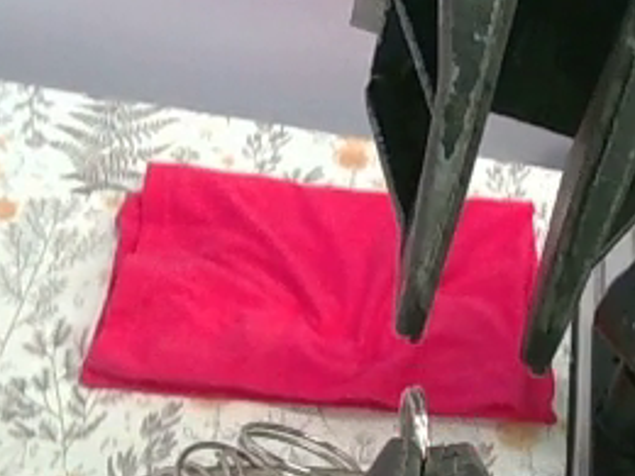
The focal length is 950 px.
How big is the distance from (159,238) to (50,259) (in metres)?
0.080

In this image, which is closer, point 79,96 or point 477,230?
point 477,230

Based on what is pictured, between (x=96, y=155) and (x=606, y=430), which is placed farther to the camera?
(x=96, y=155)

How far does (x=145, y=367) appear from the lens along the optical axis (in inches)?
24.61

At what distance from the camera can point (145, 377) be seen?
623 millimetres

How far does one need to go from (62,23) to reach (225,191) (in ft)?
0.840

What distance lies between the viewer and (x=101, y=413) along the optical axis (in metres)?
0.615

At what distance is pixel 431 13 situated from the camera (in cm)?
19.1

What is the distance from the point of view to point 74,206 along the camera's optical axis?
755mm

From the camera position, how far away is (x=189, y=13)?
0.842 m

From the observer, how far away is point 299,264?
685 mm

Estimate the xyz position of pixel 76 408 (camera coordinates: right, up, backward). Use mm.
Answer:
(-151, -110, -618)

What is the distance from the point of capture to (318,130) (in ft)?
2.730

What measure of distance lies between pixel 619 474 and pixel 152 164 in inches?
16.42

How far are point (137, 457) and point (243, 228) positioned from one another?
19.1 cm

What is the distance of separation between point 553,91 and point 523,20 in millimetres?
17

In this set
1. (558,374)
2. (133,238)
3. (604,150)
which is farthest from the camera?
(133,238)

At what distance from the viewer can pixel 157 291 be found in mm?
657

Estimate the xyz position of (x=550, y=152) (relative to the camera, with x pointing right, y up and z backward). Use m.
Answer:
(0.210, 0.076, -0.847)

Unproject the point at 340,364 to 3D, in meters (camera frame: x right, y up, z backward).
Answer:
(0.016, -0.084, -0.625)

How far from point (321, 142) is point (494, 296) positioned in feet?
0.736

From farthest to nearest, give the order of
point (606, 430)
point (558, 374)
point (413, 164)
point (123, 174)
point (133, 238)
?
1. point (123, 174)
2. point (133, 238)
3. point (558, 374)
4. point (606, 430)
5. point (413, 164)

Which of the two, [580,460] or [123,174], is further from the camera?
[123,174]
